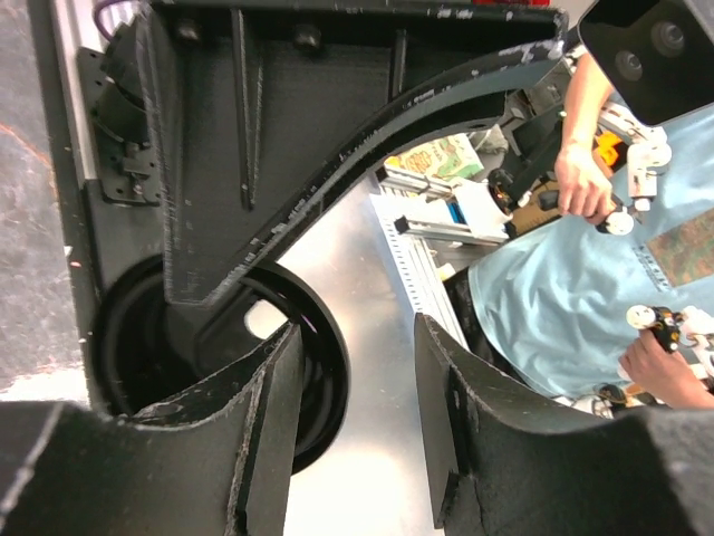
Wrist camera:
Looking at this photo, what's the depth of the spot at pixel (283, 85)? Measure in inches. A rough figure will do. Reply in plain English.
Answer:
In camera coordinates, the spot at pixel (283, 85) has a depth of 5 in.
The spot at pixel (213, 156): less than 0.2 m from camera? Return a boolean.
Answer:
true
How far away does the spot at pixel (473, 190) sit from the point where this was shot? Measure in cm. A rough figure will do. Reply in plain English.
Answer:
The spot at pixel (473, 190) lies at roughly 103 cm from the camera.
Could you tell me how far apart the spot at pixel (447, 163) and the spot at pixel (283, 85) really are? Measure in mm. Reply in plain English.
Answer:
Taking depth into account, the spot at pixel (447, 163) and the spot at pixel (283, 85) are 1533 mm apart.
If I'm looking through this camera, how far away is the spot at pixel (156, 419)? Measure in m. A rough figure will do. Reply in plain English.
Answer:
The spot at pixel (156, 419) is at a depth of 0.07 m.
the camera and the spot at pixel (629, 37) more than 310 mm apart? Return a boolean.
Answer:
false
